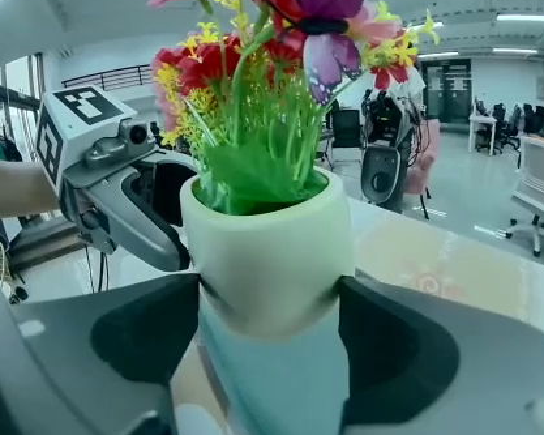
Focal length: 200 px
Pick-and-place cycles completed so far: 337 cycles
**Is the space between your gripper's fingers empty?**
No, a pale pot is between the fingers.

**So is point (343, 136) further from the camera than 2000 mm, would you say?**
yep

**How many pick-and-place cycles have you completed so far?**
I have completed 337 pick-and-place cycles so far.

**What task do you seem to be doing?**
You seem to be gripping a pot of flowers to move or place it, with a second gripper beside it.

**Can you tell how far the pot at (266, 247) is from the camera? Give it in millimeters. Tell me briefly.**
I'd say 76 mm.

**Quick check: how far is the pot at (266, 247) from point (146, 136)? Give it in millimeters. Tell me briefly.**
Roughly 178 mm.

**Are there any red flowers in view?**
Yes, there are.

